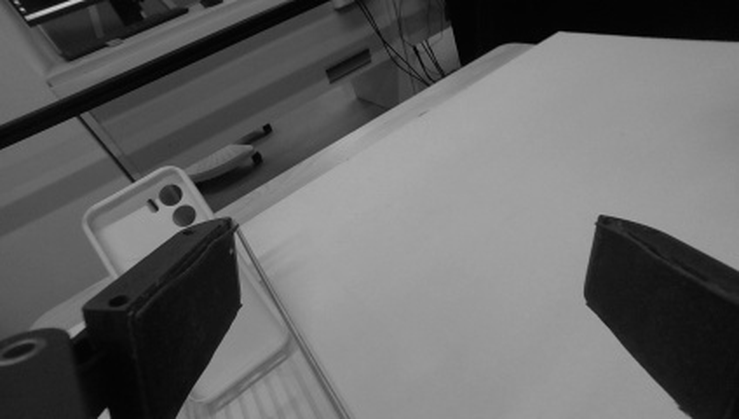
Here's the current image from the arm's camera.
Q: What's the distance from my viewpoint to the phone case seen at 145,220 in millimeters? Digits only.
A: 291
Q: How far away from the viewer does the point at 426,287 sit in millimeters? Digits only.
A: 287
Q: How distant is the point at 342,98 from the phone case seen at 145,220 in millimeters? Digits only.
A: 2146
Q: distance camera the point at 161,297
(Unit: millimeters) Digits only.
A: 65
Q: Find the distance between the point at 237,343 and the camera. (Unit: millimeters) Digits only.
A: 271
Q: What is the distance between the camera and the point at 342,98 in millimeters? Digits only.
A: 2325
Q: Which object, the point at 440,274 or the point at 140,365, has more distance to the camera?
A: point at 440,274
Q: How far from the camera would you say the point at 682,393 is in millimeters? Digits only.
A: 63
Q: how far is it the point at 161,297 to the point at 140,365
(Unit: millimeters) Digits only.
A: 11
